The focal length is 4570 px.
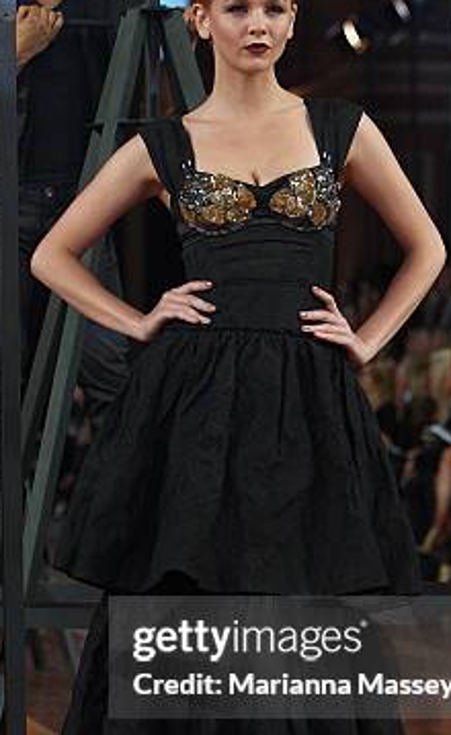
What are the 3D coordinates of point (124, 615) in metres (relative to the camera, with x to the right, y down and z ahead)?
(-0.13, 0.33, 6.01)

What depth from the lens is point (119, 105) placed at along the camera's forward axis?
7.53m

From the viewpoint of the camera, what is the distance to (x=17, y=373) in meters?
6.84

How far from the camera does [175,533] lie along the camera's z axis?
585cm

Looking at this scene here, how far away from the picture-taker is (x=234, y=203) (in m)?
6.00

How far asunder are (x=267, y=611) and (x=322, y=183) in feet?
1.95

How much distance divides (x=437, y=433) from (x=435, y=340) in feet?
3.75

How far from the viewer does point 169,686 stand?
5.97m

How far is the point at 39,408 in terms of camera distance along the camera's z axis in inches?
305

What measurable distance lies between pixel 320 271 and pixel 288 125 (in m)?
0.20

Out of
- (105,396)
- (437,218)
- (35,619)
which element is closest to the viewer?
(35,619)

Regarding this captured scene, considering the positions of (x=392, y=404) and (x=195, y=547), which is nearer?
(x=195, y=547)

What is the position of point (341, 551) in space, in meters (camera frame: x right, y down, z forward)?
(0.15, 0.24, 5.90)

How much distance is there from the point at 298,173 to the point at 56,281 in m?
0.44

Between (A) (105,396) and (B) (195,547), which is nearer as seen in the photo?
(B) (195,547)

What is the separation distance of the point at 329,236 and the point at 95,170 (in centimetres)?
148

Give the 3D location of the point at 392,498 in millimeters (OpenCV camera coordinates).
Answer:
(222, 175, 6076)

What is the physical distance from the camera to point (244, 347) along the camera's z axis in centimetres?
596

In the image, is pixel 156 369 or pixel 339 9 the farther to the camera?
pixel 339 9

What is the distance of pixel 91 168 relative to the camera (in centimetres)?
758

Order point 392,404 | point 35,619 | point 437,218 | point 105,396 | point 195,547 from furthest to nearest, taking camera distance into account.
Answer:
point 437,218 > point 392,404 > point 105,396 > point 35,619 > point 195,547

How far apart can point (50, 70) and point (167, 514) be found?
11.7 feet

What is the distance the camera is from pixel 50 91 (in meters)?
9.32
